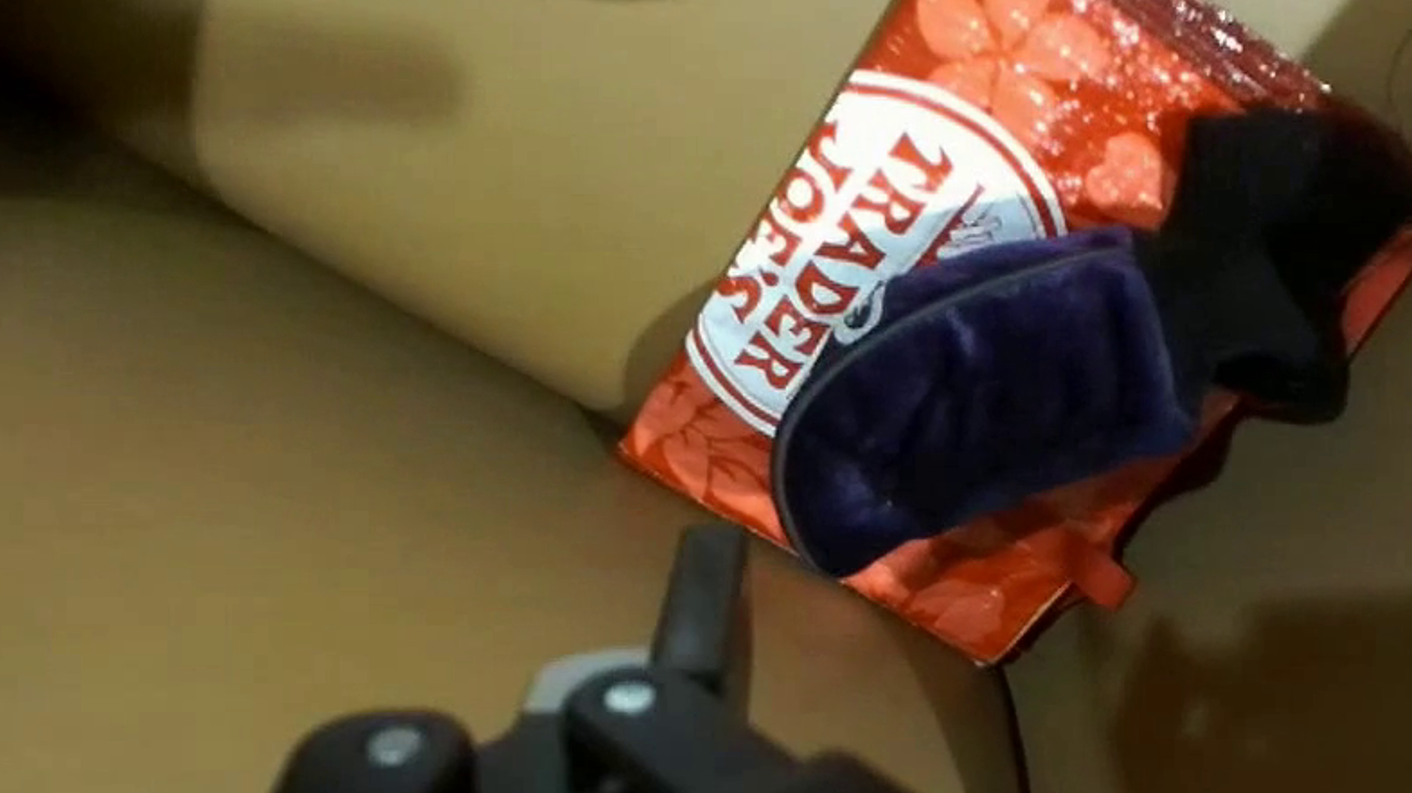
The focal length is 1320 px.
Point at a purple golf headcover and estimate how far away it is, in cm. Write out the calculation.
Position in the image: (1029, 369)
Edge pixels: (780, 427), (1407, 222)
Size in pixels = √((1407 - 780)² + (427 - 222)²) = 660 px
True size ≈ 23.8 cm
Depth = focal length × true size / size in pixels = 1320 × 23.8 / 660 = 47.6 cm
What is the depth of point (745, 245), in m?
0.518
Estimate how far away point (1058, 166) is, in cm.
48.3
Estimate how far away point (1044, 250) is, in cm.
47.3
